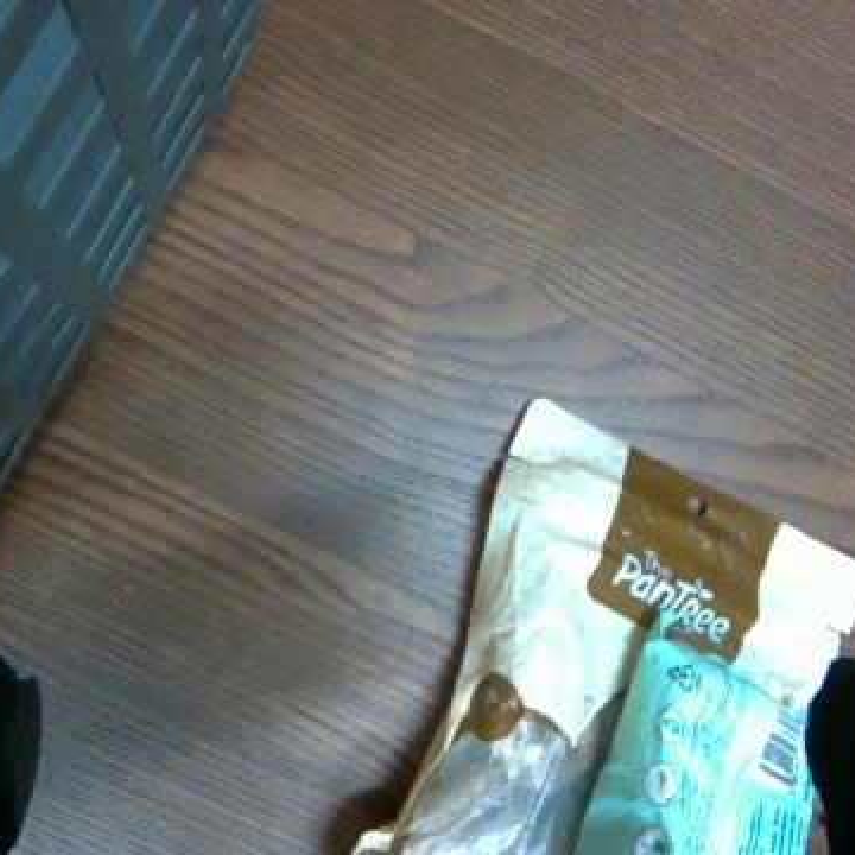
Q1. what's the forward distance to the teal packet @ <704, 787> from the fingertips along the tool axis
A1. Around 10.3 centimeters.

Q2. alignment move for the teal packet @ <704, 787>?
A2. 10.0 centimeters to the right, 14.3 centimeters down.

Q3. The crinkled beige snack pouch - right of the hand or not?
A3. Yes.

